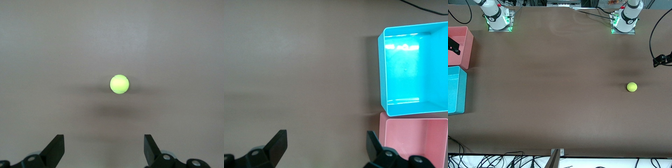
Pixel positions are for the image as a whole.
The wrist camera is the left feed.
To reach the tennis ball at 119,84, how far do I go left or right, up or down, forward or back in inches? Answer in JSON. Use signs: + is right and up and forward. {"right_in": 1.3, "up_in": 1.6, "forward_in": 11.6}
